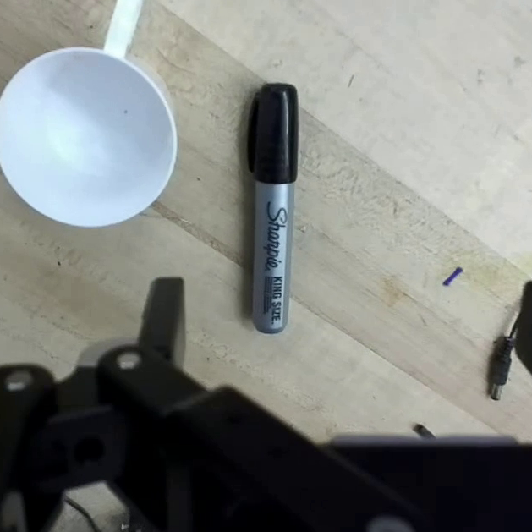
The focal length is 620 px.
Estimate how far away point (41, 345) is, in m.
0.375
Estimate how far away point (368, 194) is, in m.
0.355
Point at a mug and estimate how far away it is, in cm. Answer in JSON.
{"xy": [85, 128], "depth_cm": 32.5}
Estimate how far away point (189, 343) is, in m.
0.381
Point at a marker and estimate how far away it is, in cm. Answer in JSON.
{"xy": [272, 123], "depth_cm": 31.7}
